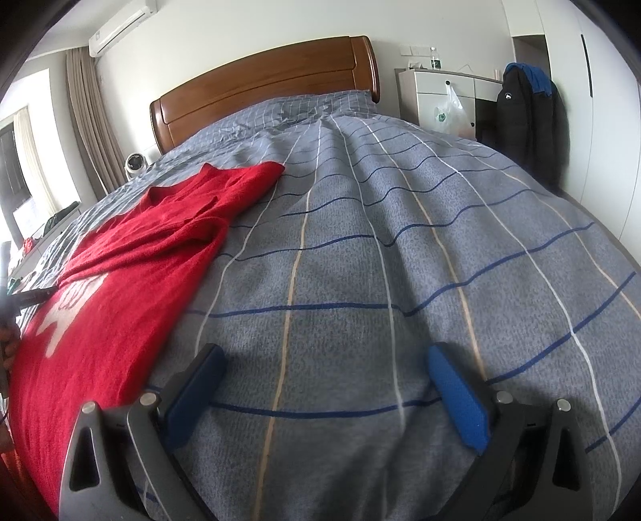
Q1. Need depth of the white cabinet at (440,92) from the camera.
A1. 99.6 centimeters

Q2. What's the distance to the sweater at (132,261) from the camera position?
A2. 16.6 centimeters

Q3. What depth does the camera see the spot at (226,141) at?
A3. 100.1 centimeters

